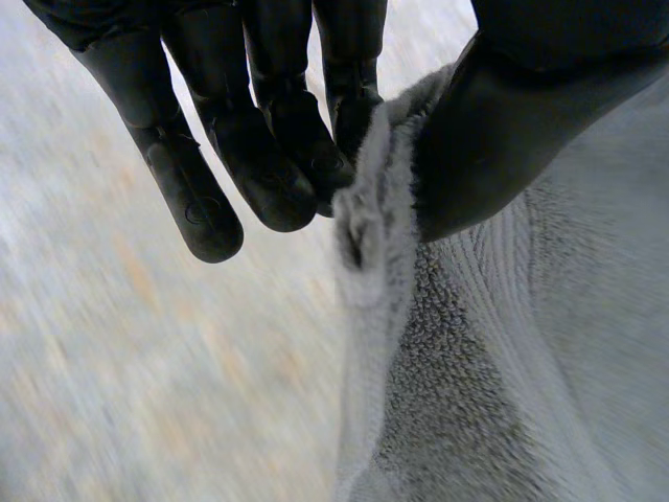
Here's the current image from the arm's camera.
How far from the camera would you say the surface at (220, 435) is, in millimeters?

approximately 456 millimeters

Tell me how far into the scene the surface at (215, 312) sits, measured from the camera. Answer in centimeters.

approximately 49.7 centimeters

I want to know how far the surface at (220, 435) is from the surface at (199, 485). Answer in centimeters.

approximately 5.3 centimeters

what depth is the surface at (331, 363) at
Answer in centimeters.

approximately 49.1 centimeters

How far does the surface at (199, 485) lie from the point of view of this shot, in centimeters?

approximately 43.9 centimeters

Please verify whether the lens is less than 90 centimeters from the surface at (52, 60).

yep

